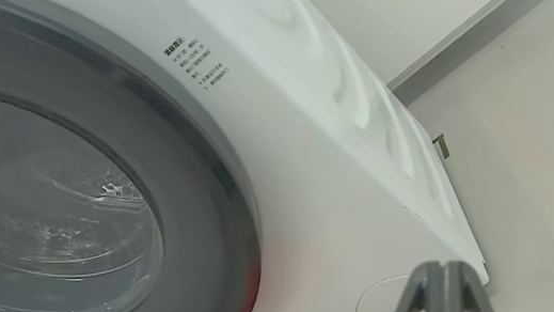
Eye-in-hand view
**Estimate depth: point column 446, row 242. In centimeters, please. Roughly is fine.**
55 cm.

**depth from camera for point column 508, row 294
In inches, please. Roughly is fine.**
Around 25 in.

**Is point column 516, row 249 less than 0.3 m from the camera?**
no

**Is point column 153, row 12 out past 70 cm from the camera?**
no

